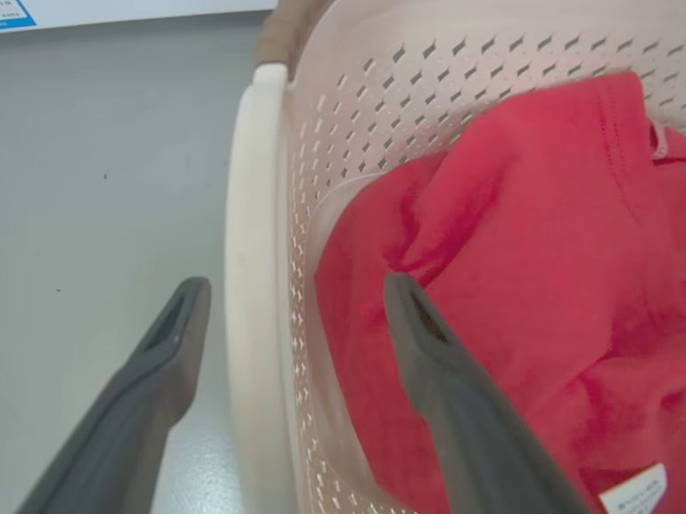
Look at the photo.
Work out how far point (18, 397) is from the camera's viewpoint. -> 23.4cm
Work out how far point (477, 1) is from the camera's viewpoint. -> 16.5cm
From where the camera is, is point (520, 3) the more distant one compared to point (14, 397)? -> nope
Say which is nearer to the lens: point (43, 343) or point (513, 20). -> point (513, 20)
What distance is point (413, 51) from the camera at? -> 17.8cm
how far between point (520, 3) and point (18, 397) -> 31.5cm
I'd like to know the distance between point (413, 51) and point (513, 20). -> 4.0cm
